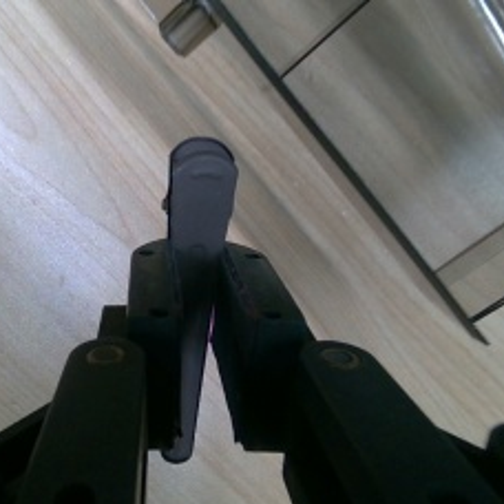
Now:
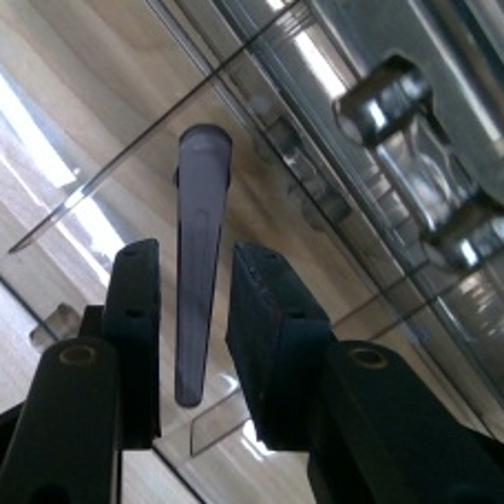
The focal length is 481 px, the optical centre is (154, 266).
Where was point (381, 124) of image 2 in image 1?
moved
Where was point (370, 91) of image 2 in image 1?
moved
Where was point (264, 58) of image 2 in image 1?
out of view
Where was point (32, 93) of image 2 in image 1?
out of view
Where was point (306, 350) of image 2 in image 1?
on the gripper
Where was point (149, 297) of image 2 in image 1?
on the gripper
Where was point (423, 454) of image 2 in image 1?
on the gripper
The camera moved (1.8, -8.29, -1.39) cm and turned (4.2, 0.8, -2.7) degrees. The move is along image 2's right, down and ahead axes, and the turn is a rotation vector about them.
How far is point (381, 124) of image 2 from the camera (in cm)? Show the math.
Same point in image 1: it moved, so can't triangulate
Depth by eye: about 7.5 cm
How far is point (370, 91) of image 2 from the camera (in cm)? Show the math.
Same point in image 1: it moved, so can't triangulate
Depth by eye: about 7.4 cm
